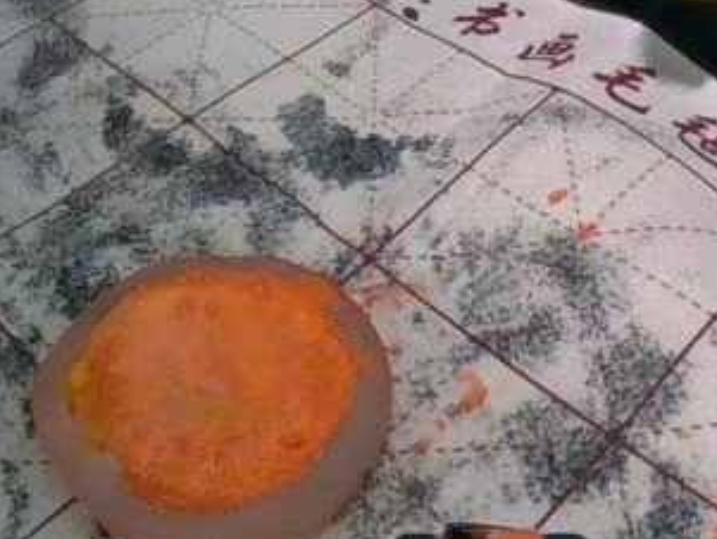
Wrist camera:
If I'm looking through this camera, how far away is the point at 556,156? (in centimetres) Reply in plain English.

The estimated depth of the point at 556,156 from the camera is 32.0 centimetres.

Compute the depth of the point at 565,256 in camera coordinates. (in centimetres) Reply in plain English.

The point at 565,256 lies at roughly 29.6 centimetres from the camera.

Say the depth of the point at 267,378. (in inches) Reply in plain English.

The z-distance from the camera to the point at 267,378 is 10.5 inches.

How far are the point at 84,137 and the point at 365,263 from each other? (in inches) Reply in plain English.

The distance from the point at 84,137 to the point at 365,263 is 4.9 inches.

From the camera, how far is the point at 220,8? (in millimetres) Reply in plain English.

Along the camera's viewing axis, the point at 220,8 is 403 millimetres out.

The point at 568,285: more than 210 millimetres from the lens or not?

yes

